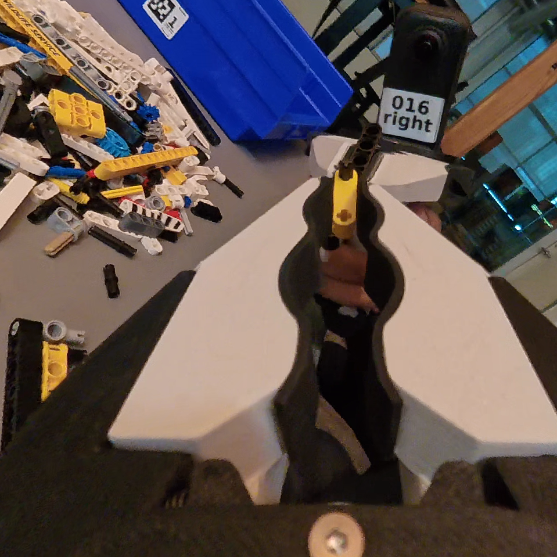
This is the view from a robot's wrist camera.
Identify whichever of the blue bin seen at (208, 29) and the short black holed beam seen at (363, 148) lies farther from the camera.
the blue bin
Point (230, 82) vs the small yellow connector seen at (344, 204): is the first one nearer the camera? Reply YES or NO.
NO
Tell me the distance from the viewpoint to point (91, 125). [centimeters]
25.1 cm
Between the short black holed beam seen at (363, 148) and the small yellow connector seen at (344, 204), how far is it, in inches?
2.0 in
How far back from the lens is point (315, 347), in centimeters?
32.6 cm
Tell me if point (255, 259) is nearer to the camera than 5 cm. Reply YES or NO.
NO
